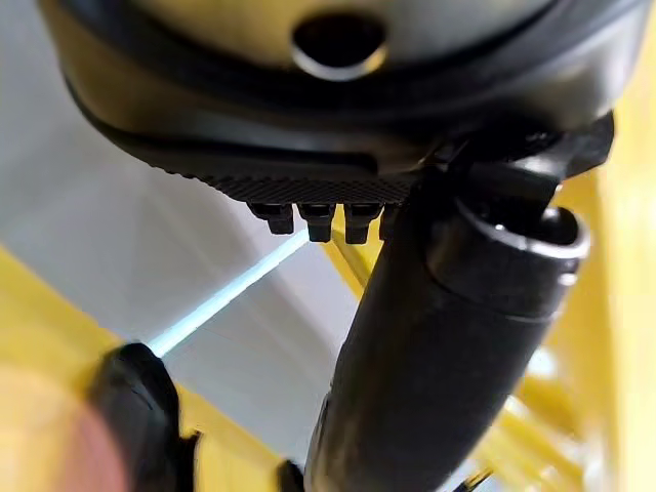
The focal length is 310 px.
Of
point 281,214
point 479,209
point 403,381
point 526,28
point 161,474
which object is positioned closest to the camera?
point 526,28

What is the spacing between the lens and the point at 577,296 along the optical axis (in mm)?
179

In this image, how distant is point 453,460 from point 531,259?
62 mm

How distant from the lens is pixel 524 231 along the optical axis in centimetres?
6.9

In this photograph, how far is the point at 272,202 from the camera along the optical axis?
111mm

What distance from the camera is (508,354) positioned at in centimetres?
7.7

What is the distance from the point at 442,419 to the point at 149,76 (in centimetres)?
10.2

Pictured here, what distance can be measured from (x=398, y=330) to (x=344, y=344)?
0.030 metres

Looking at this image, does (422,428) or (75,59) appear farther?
(422,428)

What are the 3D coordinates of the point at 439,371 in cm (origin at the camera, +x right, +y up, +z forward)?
(2.6, -3.0, 8.4)

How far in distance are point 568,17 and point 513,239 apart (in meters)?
0.038

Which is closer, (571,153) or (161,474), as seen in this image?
(571,153)

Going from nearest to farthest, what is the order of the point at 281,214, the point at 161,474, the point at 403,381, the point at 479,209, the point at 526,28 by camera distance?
the point at 526,28, the point at 479,209, the point at 403,381, the point at 281,214, the point at 161,474

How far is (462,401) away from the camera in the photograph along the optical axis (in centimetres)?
8.4

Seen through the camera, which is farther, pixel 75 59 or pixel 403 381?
pixel 403 381

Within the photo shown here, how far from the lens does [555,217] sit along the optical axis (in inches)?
2.83

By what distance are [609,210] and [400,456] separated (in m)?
0.145

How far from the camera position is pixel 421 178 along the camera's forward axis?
73 mm

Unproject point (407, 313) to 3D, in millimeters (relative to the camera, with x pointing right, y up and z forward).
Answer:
(17, -14, 82)

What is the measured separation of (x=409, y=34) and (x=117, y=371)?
1.101 feet

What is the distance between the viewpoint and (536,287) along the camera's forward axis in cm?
6.9

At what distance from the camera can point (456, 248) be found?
0.231 ft

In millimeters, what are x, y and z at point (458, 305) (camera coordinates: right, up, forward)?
(29, -12, 76)
